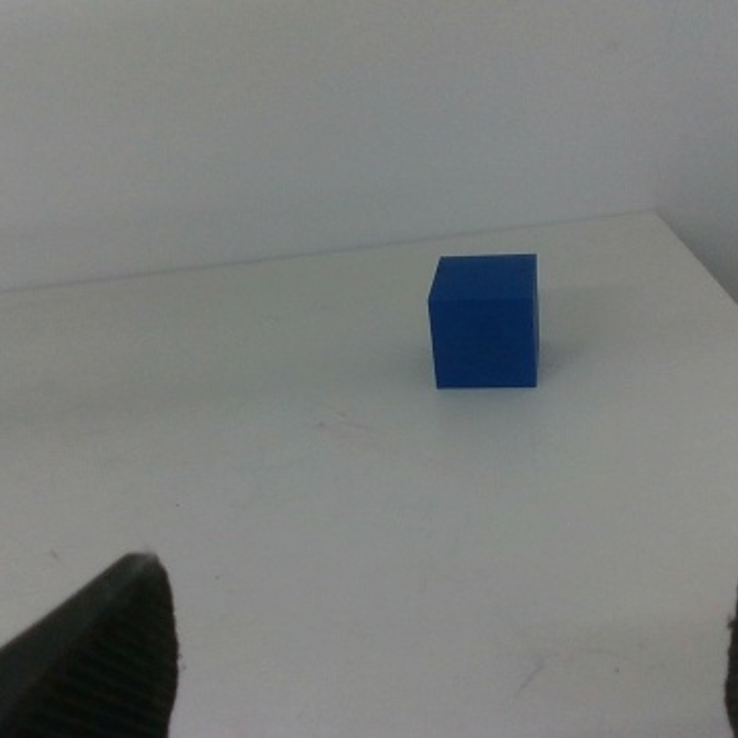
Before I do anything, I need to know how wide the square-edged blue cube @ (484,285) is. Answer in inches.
2.0 inches
